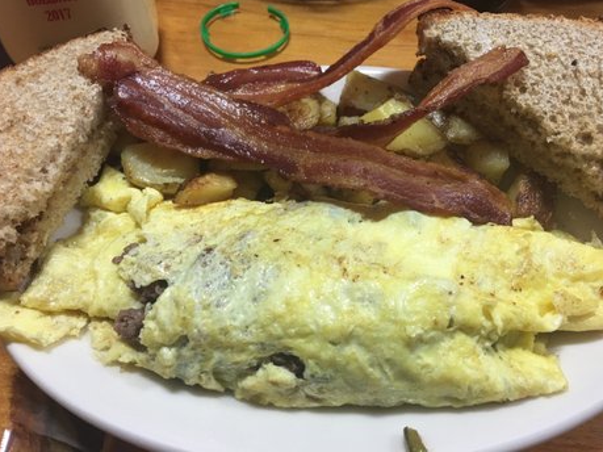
Query: What is the maximum extent of the green plastic ring at [233, 11]?
Result: 4.8 cm.
Query: Where along the depth axis is the omelette, counting from the camera?
Result: 31.8 cm.
Query: Which is the more faraway one, the crispy bacon at [276, 141] or the green plastic ring at [233, 11]?
Result: The green plastic ring.
Query: What is the length of the diced potato at [411, 135] at its widest or tallest, whichever is longer?
Result: 2.9 cm.
Query: The diced potato at [411, 135] — depth?
Result: 37.9 cm.
Query: Determine the length of the crispy bacon at [276, 141].
Result: 17.0 cm.
